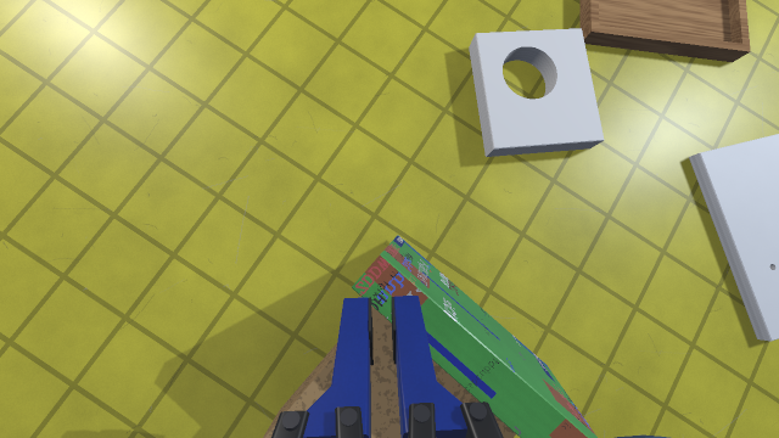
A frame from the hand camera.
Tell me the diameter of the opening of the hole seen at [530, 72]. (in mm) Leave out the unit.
38

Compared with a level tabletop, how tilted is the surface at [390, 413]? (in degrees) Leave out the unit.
0

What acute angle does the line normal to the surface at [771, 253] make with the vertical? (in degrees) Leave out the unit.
0

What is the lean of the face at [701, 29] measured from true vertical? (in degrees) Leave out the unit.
90

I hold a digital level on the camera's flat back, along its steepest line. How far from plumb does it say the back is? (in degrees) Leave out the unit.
79

